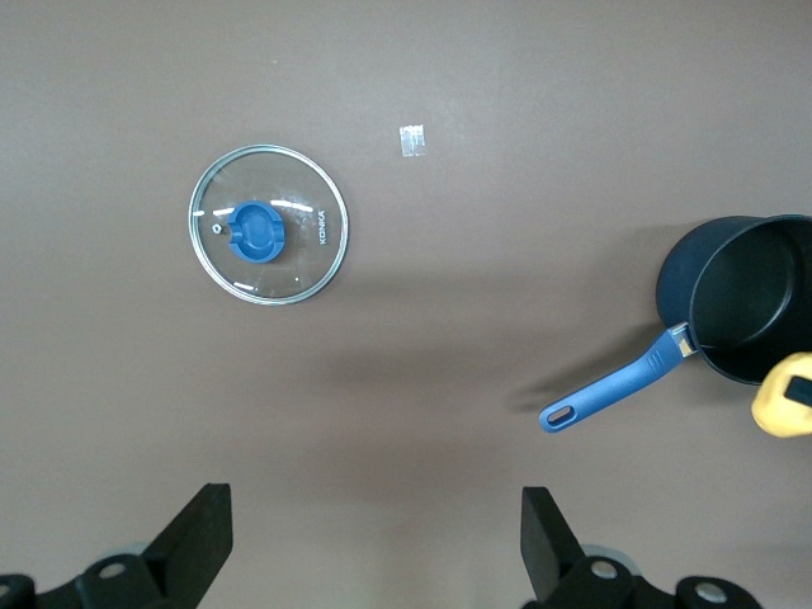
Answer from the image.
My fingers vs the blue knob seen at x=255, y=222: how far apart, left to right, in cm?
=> 14.4 cm left.
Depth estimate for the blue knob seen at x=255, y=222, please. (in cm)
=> Approx. 49.0 cm.
